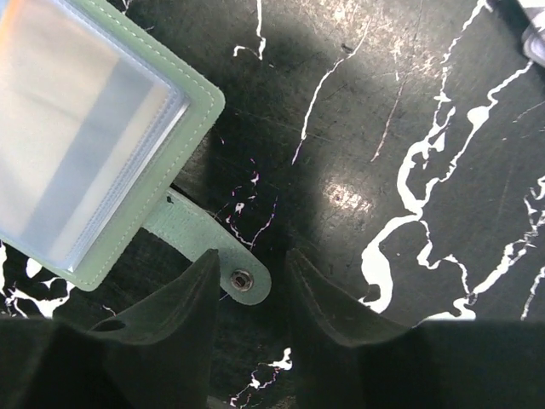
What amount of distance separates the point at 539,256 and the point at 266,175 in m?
0.118

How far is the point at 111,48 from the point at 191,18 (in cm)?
2.8

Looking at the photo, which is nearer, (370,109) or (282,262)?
(370,109)

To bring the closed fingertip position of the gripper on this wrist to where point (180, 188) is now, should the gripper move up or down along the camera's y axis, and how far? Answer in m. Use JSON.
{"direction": "up", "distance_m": 0.027}

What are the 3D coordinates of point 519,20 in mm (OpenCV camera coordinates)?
(80, -59, 123)

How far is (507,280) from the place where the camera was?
0.161 metres

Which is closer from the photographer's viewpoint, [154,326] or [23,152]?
[154,326]

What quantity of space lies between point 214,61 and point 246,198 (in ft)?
0.169

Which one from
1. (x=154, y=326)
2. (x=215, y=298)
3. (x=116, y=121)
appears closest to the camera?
(x=154, y=326)

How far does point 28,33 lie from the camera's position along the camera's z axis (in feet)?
0.348

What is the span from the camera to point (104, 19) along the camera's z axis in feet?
0.378

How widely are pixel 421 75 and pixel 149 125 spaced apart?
0.311ft

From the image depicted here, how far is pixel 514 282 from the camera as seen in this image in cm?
16.2

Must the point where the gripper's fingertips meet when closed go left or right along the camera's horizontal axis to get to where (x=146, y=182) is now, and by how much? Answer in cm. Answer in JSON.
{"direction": "left", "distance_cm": 3.7}

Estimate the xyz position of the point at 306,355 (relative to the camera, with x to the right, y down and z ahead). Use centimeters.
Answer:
(0.9, 3.9, 9.6)

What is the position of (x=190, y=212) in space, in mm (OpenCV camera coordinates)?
(-34, 3, 149)

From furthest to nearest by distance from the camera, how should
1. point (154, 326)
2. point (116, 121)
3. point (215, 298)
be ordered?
point (215, 298) > point (116, 121) > point (154, 326)

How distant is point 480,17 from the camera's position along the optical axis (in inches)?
4.81

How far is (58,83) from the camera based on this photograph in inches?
4.48

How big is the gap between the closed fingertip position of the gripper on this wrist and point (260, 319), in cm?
3.8

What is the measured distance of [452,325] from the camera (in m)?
0.035

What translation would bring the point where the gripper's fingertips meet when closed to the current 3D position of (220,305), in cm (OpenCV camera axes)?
(-1.5, 2.5, 1.8)

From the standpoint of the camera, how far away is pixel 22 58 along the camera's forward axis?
0.109 metres

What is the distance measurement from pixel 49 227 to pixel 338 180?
113 millimetres

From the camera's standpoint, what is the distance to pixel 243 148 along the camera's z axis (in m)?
0.139

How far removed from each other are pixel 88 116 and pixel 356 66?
0.301 ft
